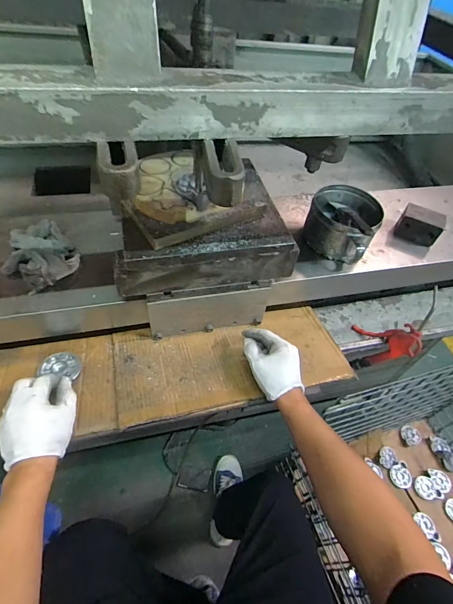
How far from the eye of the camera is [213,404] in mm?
518

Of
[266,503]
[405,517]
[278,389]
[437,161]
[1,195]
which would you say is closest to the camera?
[405,517]

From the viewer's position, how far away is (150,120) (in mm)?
274

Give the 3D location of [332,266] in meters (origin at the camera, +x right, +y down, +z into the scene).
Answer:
(0.209, -0.071, 0.662)

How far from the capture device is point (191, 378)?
1.815 ft

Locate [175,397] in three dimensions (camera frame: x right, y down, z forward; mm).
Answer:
(-79, 149, 524)

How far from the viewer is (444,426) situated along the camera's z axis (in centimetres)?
126.4

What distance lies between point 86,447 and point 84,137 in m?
1.125

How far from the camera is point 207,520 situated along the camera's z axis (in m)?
1.092

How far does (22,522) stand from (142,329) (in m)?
0.328

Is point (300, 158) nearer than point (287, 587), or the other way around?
point (287, 587)

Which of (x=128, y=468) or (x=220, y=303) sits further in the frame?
(x=128, y=468)

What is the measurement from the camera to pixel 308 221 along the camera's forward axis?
0.664 metres

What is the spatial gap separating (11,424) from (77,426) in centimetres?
8.5

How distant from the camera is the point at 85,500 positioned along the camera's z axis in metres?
1.085

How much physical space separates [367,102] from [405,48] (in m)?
0.059

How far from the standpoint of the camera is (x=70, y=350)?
588 millimetres

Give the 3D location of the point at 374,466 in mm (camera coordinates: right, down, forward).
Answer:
(500, 555, 1129)

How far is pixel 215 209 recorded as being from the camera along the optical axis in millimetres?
502

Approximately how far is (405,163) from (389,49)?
104.2 cm

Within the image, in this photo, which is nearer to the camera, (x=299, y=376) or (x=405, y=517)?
(x=405, y=517)

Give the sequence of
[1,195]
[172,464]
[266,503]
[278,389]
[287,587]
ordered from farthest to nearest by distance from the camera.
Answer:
1. [172,464]
2. [1,195]
3. [266,503]
4. [287,587]
5. [278,389]

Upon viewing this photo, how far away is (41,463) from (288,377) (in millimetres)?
352
